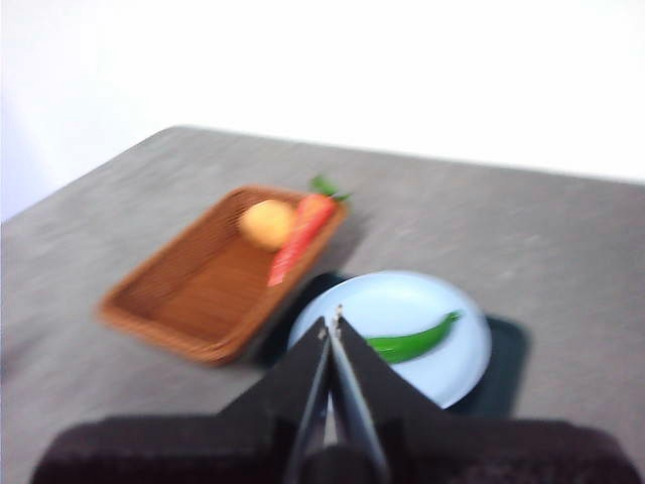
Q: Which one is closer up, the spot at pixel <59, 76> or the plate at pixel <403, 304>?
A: plate at pixel <403, 304>
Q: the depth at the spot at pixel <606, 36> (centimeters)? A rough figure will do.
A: 60
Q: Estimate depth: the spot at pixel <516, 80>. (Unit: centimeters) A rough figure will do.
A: 68
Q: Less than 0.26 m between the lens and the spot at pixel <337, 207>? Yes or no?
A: No
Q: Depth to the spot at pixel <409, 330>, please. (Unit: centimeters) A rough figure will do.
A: 50
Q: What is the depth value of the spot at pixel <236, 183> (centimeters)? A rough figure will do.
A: 83
